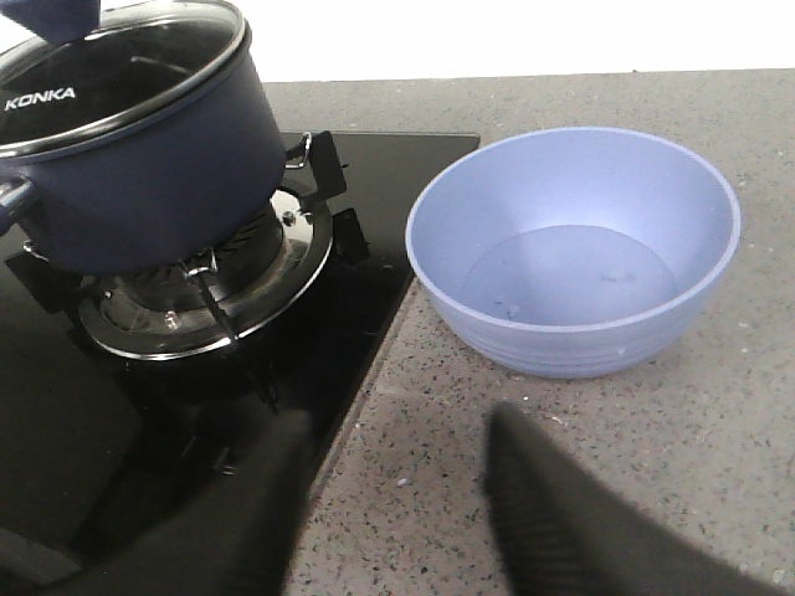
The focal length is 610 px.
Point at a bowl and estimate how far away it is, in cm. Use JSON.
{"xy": [569, 248], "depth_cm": 35.1}
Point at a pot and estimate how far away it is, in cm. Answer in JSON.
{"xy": [142, 149], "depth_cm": 28.9}
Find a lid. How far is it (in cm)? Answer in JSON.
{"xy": [78, 90], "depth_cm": 28.9}
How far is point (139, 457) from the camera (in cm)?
32.1
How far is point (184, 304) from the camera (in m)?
0.38
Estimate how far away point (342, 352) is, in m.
0.35
